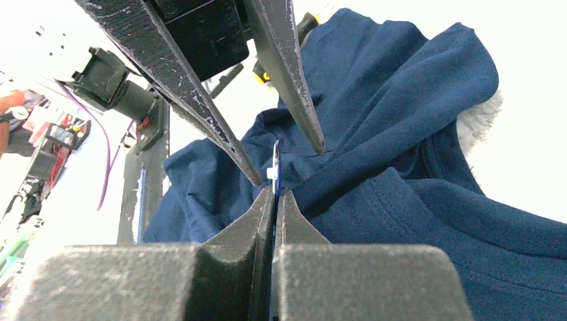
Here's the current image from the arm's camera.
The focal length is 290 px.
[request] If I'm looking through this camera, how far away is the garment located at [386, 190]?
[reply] 0.153m from the camera.
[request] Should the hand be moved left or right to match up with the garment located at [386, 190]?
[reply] The answer is right.
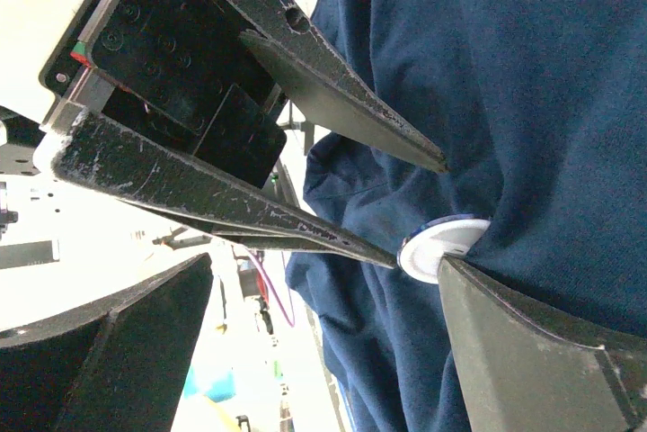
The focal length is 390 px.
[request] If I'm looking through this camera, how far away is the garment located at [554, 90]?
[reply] 0.117m from the camera.
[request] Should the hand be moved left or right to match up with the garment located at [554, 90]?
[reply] The answer is right.
